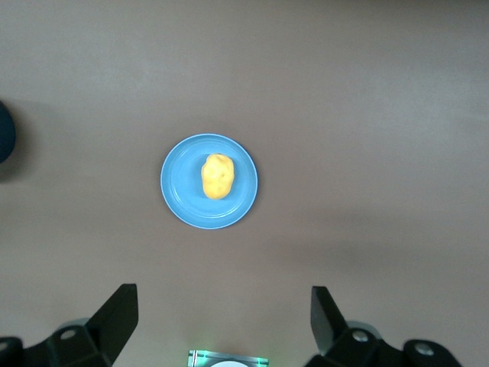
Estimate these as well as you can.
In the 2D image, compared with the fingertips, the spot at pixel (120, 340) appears lower.
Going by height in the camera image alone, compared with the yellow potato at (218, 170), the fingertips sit lower.
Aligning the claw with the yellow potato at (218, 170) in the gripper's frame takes 4.0 centimetres to the left and 4.0 centimetres up.
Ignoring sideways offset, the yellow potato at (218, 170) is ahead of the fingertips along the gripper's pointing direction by 41.3 centimetres.
